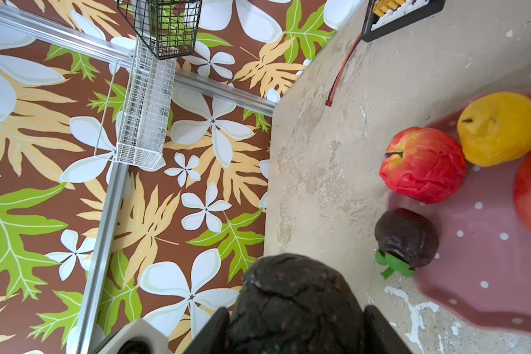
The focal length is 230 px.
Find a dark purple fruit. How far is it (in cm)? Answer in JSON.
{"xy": [405, 238], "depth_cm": 22.4}
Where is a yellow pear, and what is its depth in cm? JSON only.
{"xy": [498, 128], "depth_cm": 17.5}
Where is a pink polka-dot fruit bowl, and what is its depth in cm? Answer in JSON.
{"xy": [497, 262], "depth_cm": 20.2}
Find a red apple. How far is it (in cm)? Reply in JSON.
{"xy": [423, 163], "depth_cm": 20.8}
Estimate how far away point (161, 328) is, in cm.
60.0
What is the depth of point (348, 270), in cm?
37.9
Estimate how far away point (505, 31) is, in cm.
22.8
